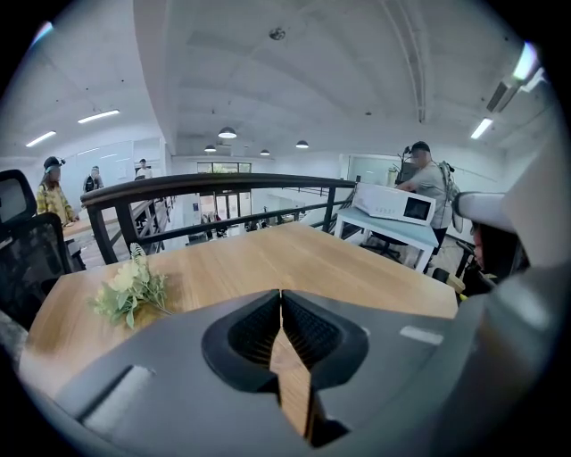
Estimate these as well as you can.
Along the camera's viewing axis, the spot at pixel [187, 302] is 0.24 m out.
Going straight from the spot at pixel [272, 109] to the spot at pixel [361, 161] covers 4.50 m.
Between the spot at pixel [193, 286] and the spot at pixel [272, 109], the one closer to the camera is the spot at pixel [193, 286].
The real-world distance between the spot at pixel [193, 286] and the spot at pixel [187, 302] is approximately 0.05 m.
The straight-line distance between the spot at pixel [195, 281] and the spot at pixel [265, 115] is 6.09 m.
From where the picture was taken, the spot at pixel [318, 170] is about 6.12 m away.
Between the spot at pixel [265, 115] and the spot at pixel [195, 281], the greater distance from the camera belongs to the spot at pixel [265, 115].
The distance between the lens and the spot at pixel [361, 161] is 5.44 m.
